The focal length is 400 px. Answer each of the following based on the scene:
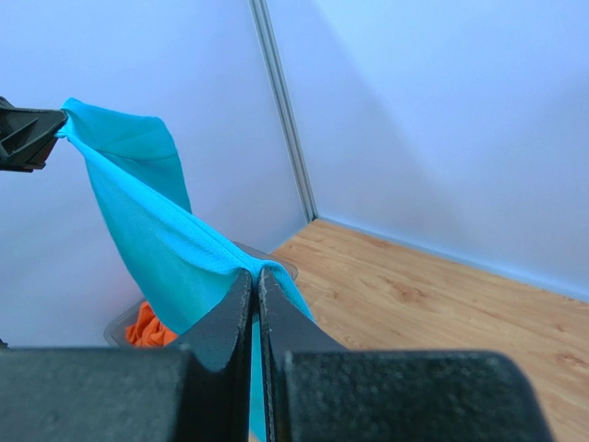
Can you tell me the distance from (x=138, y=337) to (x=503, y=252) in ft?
2.739

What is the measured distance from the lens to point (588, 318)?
0.773m

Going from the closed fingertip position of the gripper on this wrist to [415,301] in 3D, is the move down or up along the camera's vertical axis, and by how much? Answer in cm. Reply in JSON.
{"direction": "down", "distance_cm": 16.2}

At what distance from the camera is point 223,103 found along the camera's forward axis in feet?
3.291

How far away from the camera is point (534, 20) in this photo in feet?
2.128

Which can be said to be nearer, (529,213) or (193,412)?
(193,412)

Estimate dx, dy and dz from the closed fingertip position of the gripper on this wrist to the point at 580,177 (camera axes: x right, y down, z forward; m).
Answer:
(0.504, -0.092, 0.573)

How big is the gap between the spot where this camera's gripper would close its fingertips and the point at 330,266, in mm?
936

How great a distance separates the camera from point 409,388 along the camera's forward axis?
0.032 meters

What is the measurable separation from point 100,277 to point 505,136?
2.958 feet

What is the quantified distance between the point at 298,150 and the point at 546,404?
0.829 meters

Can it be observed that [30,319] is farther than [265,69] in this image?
No

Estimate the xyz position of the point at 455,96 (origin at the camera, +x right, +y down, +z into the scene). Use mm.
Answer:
(311, -242, 795)

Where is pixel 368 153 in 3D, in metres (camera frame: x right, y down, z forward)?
(0.184, -0.170, 1.021)

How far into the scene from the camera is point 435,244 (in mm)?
1022

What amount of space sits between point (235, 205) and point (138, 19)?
0.508m

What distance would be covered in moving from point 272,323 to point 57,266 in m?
0.895

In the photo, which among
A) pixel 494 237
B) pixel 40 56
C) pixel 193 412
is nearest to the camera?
pixel 193 412

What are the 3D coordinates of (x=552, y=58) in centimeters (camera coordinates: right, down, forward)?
(40.7, -25.8, 65.9)

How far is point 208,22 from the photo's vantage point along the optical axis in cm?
92.3

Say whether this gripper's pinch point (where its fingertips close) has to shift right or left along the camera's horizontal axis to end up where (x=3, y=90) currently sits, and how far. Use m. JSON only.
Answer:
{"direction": "left", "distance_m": 0.526}

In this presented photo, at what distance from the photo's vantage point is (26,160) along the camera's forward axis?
0.420 metres

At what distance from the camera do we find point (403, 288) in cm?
94.5

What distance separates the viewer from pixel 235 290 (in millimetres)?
108

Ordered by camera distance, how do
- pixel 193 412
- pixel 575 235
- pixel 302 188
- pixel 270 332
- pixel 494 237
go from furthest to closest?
pixel 302 188 > pixel 494 237 > pixel 575 235 > pixel 270 332 > pixel 193 412

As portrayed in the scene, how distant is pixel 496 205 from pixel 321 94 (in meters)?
0.486

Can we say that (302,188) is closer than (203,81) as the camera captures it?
No
